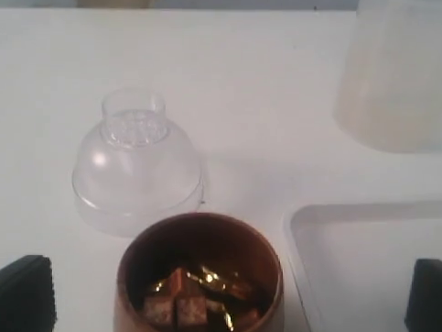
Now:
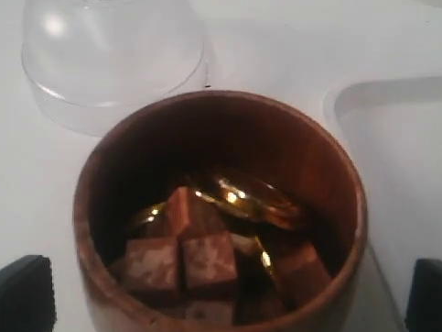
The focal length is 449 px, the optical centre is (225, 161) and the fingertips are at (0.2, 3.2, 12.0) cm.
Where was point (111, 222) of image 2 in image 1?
[134, 289]
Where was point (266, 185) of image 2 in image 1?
[234, 273]
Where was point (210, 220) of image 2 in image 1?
[194, 289]
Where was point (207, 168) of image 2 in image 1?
[196, 260]
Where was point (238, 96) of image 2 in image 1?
[216, 217]
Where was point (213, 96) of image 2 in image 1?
[201, 216]
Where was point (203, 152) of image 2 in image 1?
[193, 249]
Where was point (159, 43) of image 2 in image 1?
[169, 174]
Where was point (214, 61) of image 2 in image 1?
[209, 185]
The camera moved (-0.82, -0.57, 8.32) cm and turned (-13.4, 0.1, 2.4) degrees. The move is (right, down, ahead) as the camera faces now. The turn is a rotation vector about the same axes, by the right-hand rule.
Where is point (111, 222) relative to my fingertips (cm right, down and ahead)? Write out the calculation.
In image 1: (134, 289)
Lens distortion: small
With the camera's turn undone = (134, 289) rotated by (13.4, -0.1, -2.4) degrees = (140, 184)
Disparity in y = 184 − 222 = -38 px
Pixels from centre = 184 − 161 = 23 px
Depth = (focal length × move down − pixels from centre × move ahead) ÷ disparity = (449 × (-0.57) − 23 × 8.32) ÷ (-38) = (-255.93 − 191.36) ÷ (-38) = -447.29 ÷ (-38) = 11.8 cm
Right of the camera = (x − centre x) × depth ÷ focal length = (111 − 225) × 11.8 ÷ 449 = -3.0 cm
Down from the camera = (y − centre y) × depth ÷ focal length = (222 − 161) × 11.8 ÷ 449 = 1.6 cm
Offset = (right, down, depth) − fingertips = (-3.0, 1.6, 11.8) − (0.2, 3.2, 12.0) = (-3.2, -1.6, -0.2) cm
Would the fingertips close on that exact spot? maybe
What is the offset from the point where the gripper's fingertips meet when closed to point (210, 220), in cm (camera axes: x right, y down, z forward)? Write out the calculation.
In image 1: (194, 289)
Lens distortion: small
With the camera's turn undone = (194, 289) rotated by (13.4, -0.1, -2.4) degrees = (197, 182)
Disparity in y = 182 − 220 = -38 px
Pixels from centre = 182 − 161 = 21 px
Depth = (focal length × move down − pixels from centre × move ahead) ÷ disparity = (449 × (-0.57) − 21 × 8.32) ÷ (-38) = (-255.93 − 174.72) ÷ (-38) = -430.65 ÷ (-38) = 11.3 cm
Right of the camera = (x − centre x) × depth ÷ focal length = (210 − 225) × 11.3 ÷ 449 = -0.4 cm
Down from the camera = (y − centre y) × depth ÷ focal length = (220 − 161) × 11.3 ÷ 449 = 1.5 cm
Offset = (right, down, depth) − fingertips = (-0.4, 1.5, 11.3) − (0.2, 3.2, 12.0) = (-0.6, -1.7, -0.7) cm
Would the fingertips close on that exact spot? no
